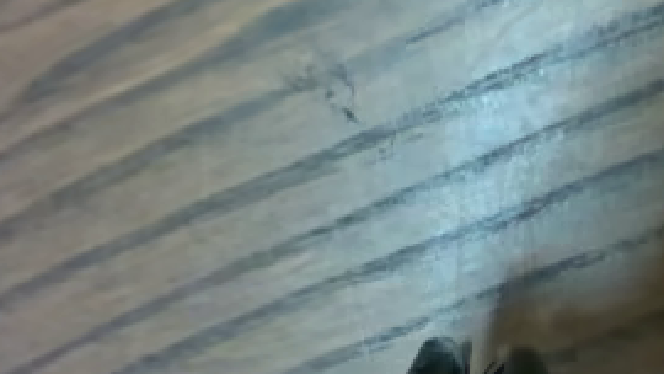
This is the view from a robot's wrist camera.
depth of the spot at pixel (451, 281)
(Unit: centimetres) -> 13 centimetres from the camera.
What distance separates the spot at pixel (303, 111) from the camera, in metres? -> About 0.13 metres from the camera.
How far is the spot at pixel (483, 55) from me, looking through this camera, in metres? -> I'd estimate 0.12 metres.
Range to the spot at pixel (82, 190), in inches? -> Looks like 6 inches.
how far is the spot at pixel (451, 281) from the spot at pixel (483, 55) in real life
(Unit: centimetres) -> ~4 centimetres
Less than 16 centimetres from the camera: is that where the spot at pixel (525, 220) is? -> yes
